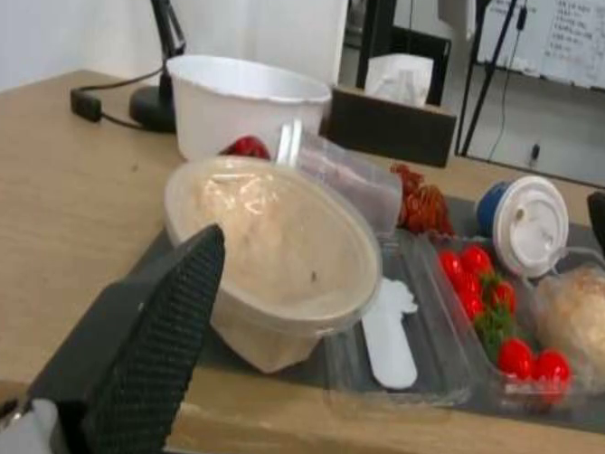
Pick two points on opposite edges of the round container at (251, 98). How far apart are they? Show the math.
Actual size ≈ 21.1 cm
Endpoints: (176, 109), (328, 88)
Size in the image = √((328 - 176)² + (109 - 88)²) = 153 px
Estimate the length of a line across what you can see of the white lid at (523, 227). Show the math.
Actual size ≈ 8.1 cm
Endpoints: (494, 227), (568, 227)
Size in the image = 568 - 494 = 74 px
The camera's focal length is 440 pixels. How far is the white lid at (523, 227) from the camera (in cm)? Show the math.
Depth = focal length · actual size / size in the image = 440 · 8.1 / 74 = 48.2 cm
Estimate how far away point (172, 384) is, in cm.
8.4
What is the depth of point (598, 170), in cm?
311.2
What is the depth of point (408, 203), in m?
0.52
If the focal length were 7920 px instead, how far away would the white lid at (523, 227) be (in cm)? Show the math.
Depth = focal length · actual size / size in the image = 7920 · 8.1 / 74 = 866.9 cm
